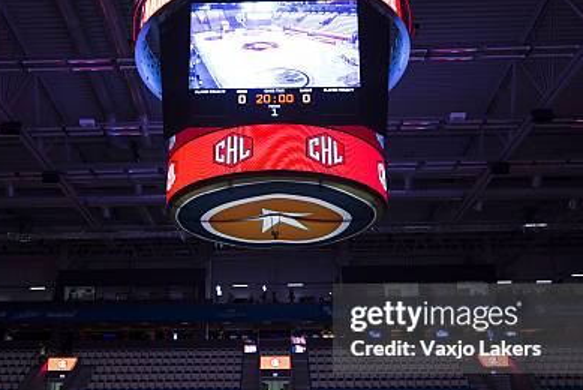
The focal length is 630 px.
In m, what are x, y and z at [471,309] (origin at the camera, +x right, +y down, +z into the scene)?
(8.65, 5.56, 30.87)

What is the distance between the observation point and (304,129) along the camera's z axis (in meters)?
8.83

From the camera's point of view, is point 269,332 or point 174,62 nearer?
point 174,62

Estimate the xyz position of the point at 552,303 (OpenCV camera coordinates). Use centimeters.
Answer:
(1234, 519, 3063)

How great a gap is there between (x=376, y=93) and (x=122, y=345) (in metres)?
25.3

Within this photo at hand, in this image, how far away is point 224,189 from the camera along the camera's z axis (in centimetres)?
867

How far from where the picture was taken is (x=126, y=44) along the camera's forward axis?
14.5 metres

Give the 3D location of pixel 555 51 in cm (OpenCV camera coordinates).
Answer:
(602, -326, 1509)

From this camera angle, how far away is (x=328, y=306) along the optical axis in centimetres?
3016

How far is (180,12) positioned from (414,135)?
13.0 metres

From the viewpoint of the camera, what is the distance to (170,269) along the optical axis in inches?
1289

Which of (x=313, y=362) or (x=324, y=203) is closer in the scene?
(x=324, y=203)

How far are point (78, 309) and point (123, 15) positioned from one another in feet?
64.1

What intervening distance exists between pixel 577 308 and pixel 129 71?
24168mm

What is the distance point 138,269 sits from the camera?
3316cm

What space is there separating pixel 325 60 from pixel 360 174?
1.87 metres

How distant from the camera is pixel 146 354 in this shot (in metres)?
30.1

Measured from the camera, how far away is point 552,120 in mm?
17085

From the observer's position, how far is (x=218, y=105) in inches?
359

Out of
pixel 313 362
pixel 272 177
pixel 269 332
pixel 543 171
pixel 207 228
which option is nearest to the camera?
pixel 272 177

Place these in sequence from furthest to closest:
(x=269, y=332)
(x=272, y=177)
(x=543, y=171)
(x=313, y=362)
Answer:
(x=269, y=332)
(x=313, y=362)
(x=543, y=171)
(x=272, y=177)

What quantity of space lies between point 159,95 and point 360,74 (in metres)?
3.30

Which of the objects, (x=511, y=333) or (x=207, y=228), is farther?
(x=511, y=333)
